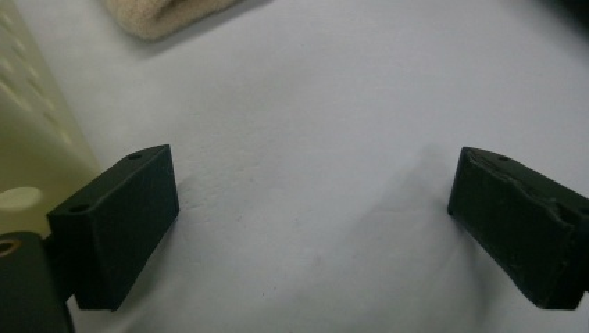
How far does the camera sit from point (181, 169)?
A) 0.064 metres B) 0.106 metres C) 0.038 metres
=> B
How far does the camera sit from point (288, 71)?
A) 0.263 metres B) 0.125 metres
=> B
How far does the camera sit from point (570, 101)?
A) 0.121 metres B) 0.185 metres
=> A
